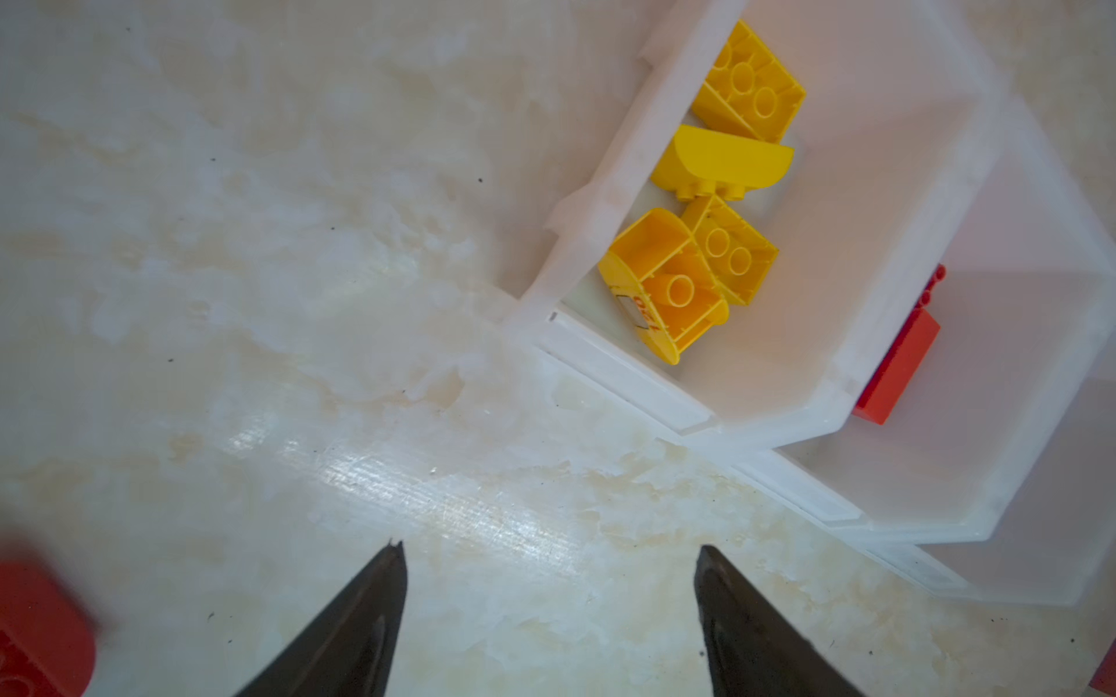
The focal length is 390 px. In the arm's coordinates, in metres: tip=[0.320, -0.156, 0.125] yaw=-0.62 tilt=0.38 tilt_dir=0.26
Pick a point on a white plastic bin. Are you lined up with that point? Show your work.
White plastic bin: at (893, 132)
Spot straight below the gripper: (491, 406)
Error right in the picture ≈ 0.186 m
Error up in the picture ≈ 0.124 m
Picture right, in the arm's axes = (cos(yaw), sin(yaw)) = (cos(-0.62), sin(-0.62)) = (0.814, -0.581)
Picture up, in the arm's axes = (-sin(yaw), cos(yaw)) = (0.581, 0.814)
Move = error right × picture right + error up × picture up = 0.186 × (0.814, -0.581) + 0.124 × (0.581, 0.814) = (0.223, -0.007) m
Goal = tip + move = (0.320, -0.156) + (0.223, -0.007) = (0.543, -0.163) m
Distance to move = √(0.223² + (-0.007)²) = 0.223 m
Lined up (within 0.02 m)? 0.223 ≥ 0.02, so no
